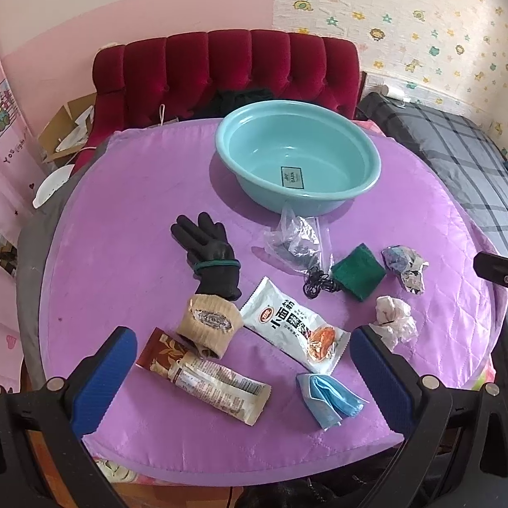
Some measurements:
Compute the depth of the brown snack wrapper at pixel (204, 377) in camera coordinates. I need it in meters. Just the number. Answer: 0.273
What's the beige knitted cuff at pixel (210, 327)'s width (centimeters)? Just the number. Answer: 6.2
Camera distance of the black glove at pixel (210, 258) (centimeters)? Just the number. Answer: 32.6
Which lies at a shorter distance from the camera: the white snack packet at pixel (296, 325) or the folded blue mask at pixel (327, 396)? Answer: folded blue mask
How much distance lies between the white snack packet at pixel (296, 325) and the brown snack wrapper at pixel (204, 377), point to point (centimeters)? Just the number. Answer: 12.7
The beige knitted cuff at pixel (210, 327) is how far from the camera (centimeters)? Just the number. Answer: 27.9
